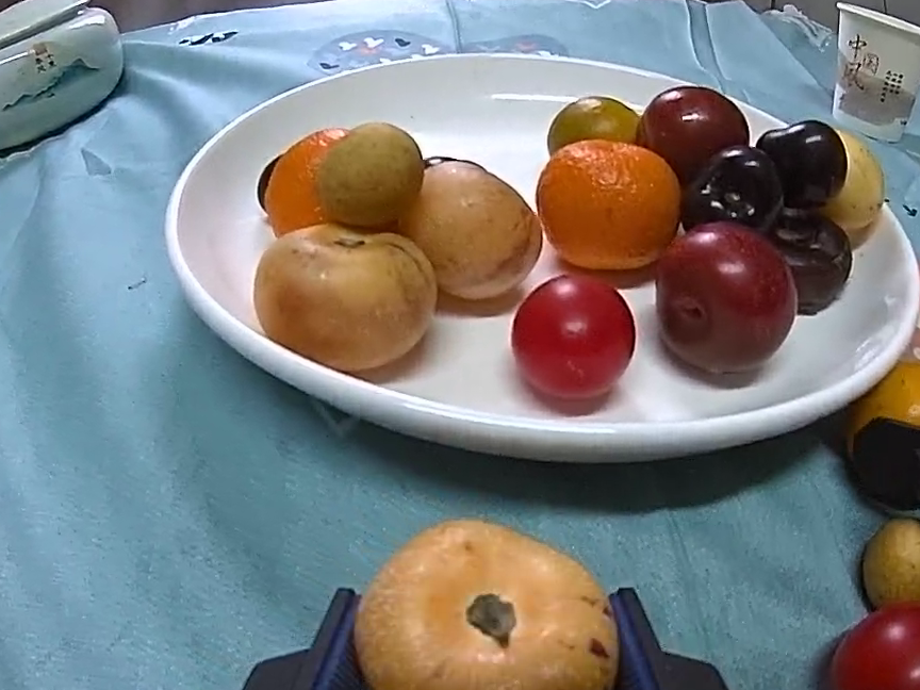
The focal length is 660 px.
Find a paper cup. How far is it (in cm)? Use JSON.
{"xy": [882, 51], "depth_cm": 29.8}
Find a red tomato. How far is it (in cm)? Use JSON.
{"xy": [905, 671], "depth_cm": 10.2}
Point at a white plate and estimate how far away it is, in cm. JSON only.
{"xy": [485, 109], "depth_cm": 28.3}
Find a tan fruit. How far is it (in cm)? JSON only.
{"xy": [349, 300], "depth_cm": 14.6}
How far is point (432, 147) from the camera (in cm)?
26.8
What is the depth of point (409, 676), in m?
0.096
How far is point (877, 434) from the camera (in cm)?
14.1
